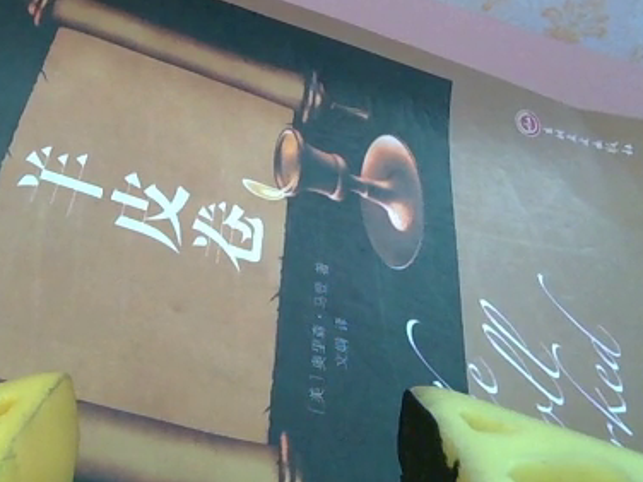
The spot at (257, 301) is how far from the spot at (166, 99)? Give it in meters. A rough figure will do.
0.06m.
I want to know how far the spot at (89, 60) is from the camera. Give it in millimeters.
162mm.
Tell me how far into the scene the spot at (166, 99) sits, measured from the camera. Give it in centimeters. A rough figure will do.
17cm.
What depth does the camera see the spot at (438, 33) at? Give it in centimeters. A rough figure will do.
26cm.
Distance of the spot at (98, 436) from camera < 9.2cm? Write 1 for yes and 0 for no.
0
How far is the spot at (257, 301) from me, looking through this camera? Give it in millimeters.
148mm.
